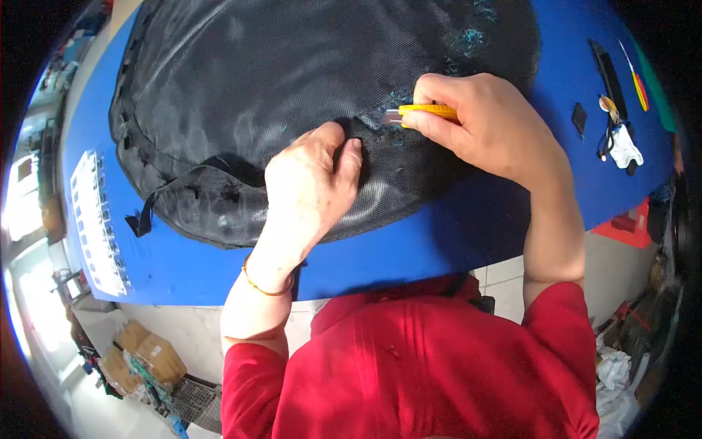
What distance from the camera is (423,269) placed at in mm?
276

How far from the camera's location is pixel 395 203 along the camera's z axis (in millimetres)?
249

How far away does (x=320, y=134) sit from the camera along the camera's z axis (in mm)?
186

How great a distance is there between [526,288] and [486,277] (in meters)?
0.88

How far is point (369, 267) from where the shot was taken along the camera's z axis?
0.922 ft

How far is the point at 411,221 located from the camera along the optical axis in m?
0.26

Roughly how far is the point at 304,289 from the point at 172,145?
31.9cm

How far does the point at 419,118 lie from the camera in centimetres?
17.2

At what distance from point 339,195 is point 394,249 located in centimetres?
11.4

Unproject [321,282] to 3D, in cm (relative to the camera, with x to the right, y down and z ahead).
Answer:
(-3.6, 7.2, 29.6)

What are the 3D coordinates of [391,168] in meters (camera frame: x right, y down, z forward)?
(0.047, -0.066, 0.235)

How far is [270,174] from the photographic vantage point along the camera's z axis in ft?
0.68

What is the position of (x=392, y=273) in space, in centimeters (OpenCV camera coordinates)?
(5.8, 5.8, 28.2)

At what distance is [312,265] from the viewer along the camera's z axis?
289 millimetres

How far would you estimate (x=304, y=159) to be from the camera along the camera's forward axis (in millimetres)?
175
